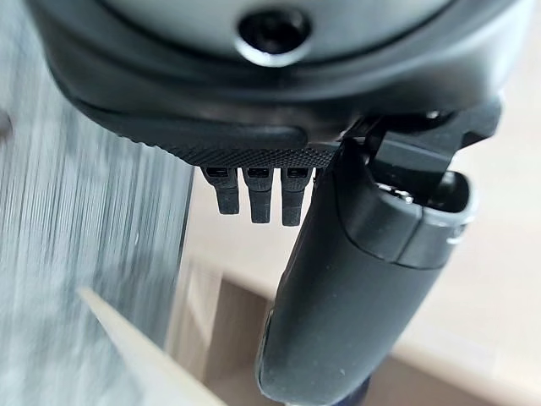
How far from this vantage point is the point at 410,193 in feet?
0.20

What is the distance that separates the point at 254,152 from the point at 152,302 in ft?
2.48

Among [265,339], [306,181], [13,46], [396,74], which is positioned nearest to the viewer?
[396,74]

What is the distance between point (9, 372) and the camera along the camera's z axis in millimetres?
506

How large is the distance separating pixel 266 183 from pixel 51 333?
2.276 ft

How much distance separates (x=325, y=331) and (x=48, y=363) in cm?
77.4

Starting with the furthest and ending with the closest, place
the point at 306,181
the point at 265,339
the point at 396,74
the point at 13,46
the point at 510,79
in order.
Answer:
the point at 13,46
the point at 510,79
the point at 306,181
the point at 265,339
the point at 396,74

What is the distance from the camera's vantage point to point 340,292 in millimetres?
65

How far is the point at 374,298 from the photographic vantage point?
64mm

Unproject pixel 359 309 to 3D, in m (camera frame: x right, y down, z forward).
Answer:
(0.020, 0.025, 0.066)

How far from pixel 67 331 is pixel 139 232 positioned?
0.26m

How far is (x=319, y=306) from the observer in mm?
69

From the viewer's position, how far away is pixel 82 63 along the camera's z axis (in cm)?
5.0

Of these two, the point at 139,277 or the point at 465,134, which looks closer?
the point at 465,134

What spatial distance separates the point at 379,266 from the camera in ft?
0.19

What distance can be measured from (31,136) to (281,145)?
0.64m

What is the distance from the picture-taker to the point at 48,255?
0.53m

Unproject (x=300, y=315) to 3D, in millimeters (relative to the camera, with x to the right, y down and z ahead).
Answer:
(5, 29, 73)

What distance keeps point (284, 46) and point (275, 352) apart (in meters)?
0.08

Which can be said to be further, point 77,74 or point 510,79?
point 510,79

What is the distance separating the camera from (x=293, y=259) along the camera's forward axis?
0.08 metres

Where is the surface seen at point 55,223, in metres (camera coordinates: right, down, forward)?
(-0.471, 0.021, 0.531)

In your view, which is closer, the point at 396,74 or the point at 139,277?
the point at 396,74
